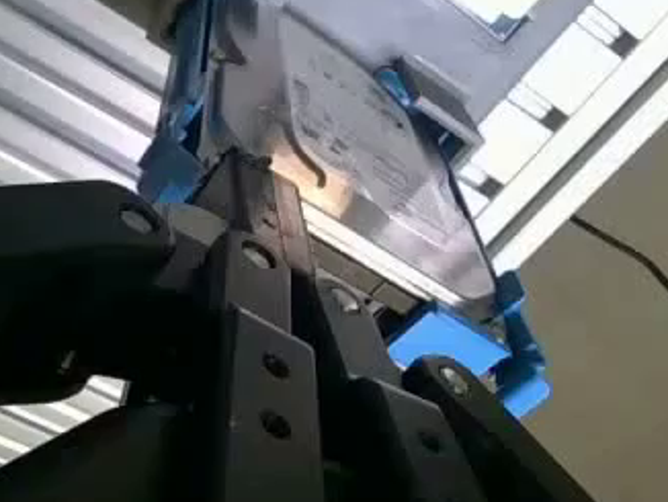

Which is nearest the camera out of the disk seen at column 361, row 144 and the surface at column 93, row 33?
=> The disk seen at column 361, row 144.
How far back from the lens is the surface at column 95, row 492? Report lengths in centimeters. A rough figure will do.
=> ~7cm.
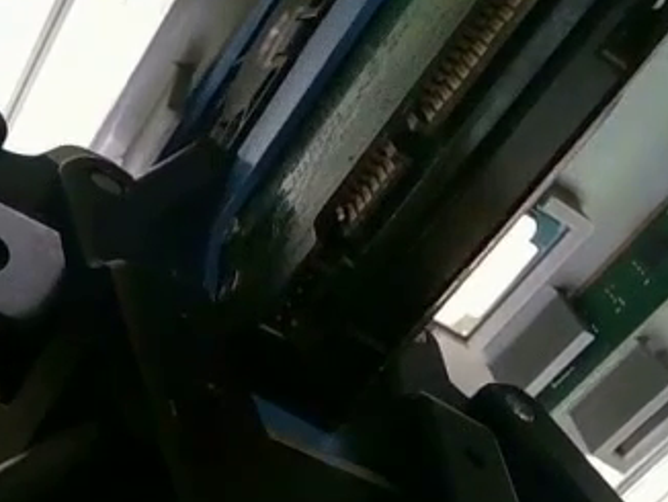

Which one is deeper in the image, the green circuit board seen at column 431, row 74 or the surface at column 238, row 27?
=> The surface at column 238, row 27.
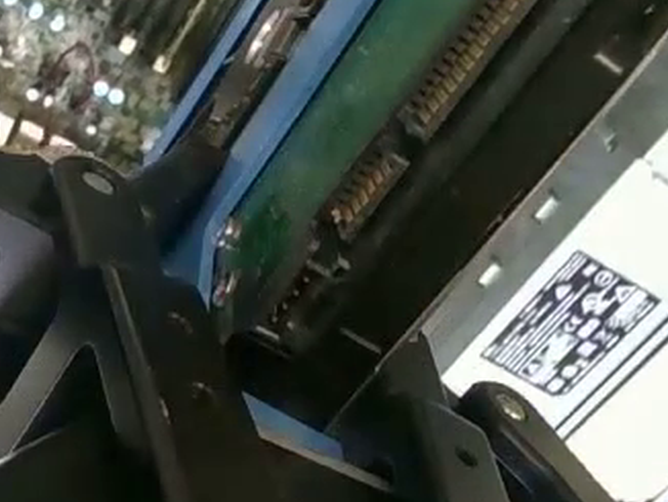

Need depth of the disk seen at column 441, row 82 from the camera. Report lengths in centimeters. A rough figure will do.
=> ~11cm.
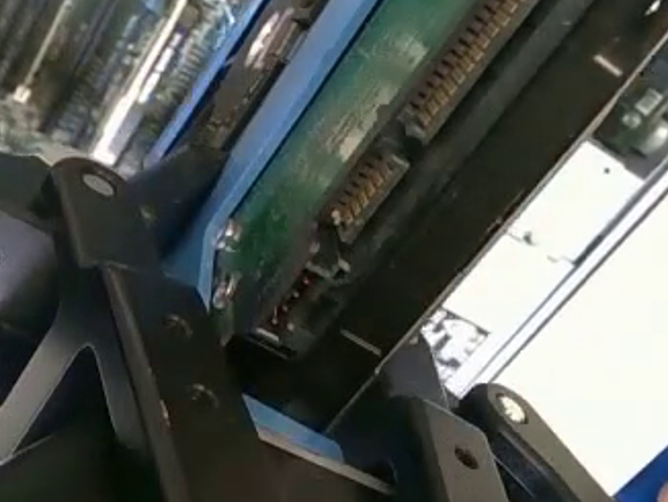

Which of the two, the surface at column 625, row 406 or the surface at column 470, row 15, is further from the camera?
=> The surface at column 625, row 406.
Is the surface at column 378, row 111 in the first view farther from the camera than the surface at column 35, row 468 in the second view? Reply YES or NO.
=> YES.
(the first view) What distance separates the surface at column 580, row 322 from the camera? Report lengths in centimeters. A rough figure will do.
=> ~154cm.
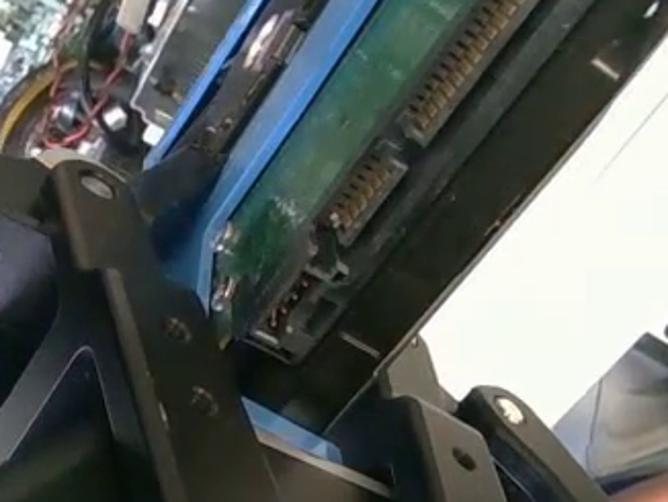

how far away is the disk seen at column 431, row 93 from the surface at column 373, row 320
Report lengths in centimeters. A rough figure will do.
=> ~3cm.
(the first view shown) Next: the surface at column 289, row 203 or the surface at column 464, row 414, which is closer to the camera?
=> The surface at column 464, row 414.
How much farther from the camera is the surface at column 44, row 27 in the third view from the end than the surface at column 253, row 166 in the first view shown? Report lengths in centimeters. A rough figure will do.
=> 25cm.
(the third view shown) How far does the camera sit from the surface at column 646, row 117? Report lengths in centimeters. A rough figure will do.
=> ~34cm.
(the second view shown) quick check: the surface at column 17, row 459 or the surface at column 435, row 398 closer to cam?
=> The surface at column 17, row 459.
